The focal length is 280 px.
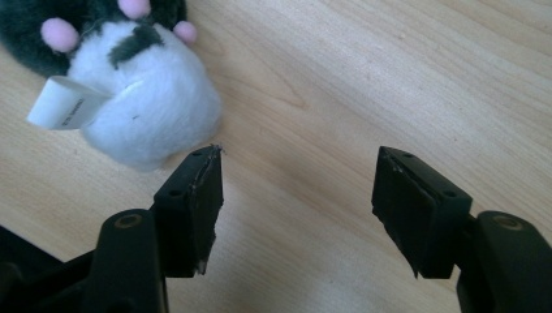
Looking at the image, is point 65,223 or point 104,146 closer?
point 104,146

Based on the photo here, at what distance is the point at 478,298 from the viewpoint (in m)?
0.061

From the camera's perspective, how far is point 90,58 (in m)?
0.092

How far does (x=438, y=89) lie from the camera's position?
14.4 centimetres

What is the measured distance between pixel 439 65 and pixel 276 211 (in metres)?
0.112

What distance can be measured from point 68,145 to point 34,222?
4.3cm

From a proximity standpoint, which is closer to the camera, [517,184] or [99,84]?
[99,84]

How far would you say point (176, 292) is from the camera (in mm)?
146

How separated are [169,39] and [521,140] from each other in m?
0.174

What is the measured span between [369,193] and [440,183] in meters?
0.072

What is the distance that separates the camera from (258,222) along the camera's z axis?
0.145 meters

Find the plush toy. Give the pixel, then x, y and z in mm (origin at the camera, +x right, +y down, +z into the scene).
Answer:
(146, 107), at (-42, -16, 93)

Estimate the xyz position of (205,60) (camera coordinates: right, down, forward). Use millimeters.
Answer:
(-35, -48, 142)

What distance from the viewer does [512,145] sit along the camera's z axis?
0.145 m

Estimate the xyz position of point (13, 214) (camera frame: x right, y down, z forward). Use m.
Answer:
(-0.134, 0.030, 0.144)

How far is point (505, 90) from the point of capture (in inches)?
5.68

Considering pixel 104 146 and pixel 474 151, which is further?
pixel 474 151

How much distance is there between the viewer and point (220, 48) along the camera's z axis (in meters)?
0.142
